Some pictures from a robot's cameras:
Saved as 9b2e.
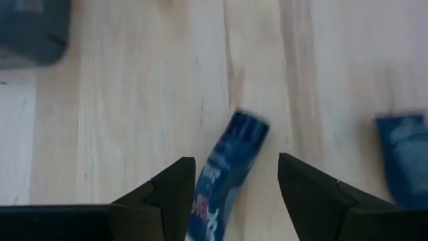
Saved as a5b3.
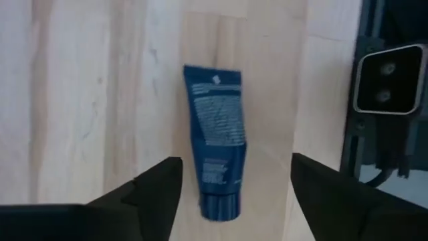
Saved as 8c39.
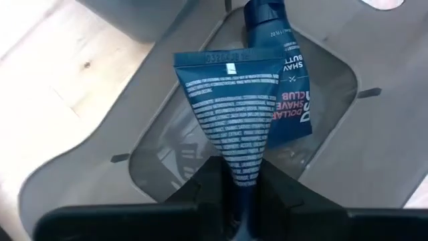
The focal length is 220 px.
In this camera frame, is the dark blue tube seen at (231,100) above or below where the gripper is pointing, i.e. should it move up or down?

up

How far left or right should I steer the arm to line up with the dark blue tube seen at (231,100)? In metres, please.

left by 0.005 meters

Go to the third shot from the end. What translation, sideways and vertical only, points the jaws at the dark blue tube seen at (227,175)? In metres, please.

left by 0.002 meters / down by 0.027 meters

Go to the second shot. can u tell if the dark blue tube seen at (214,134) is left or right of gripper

left

